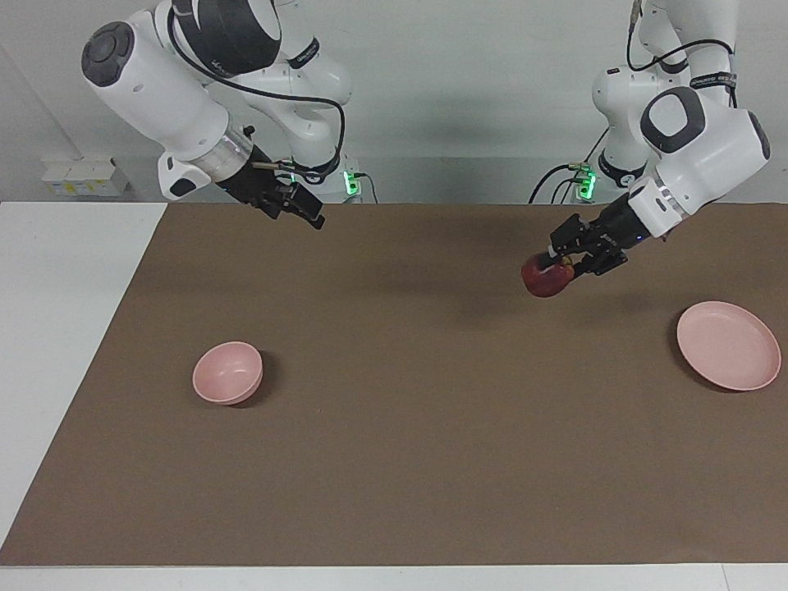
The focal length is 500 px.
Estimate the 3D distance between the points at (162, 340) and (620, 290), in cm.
94.8
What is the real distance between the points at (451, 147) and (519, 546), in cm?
145.3
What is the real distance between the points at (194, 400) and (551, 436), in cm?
65.3
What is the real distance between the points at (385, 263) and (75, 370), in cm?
63.1
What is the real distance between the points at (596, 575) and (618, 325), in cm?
47.1
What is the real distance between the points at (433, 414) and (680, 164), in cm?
57.7
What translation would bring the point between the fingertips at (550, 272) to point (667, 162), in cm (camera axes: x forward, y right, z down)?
-14.1, 13.7, -14.6
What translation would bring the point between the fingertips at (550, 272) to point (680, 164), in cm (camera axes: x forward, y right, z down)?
-15.8, 14.7, -13.8
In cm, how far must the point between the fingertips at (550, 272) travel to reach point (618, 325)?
28.7
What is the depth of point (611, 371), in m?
0.976
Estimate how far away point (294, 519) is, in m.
0.810
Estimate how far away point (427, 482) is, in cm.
84.9
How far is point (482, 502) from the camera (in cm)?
83.0
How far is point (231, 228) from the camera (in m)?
1.185
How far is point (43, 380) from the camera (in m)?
0.947
